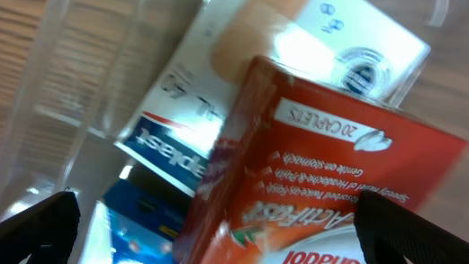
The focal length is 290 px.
Camera view: the red box at (314, 146) left or right of the gripper?

right

Up or down in the image to point at the red box at (314, 146)?

up

